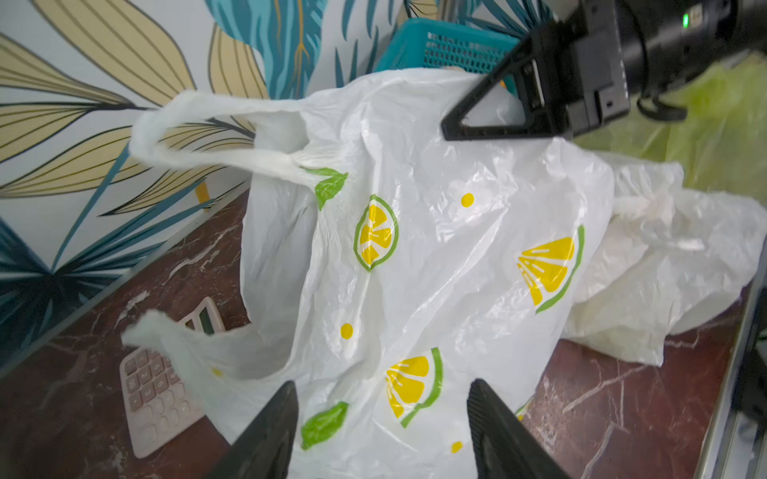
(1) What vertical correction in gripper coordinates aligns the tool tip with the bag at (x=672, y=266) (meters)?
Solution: down by 0.06
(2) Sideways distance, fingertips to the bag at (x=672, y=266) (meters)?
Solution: right by 0.29
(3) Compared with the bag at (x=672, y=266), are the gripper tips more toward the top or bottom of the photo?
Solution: bottom
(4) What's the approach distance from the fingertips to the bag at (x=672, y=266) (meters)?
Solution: 0.16
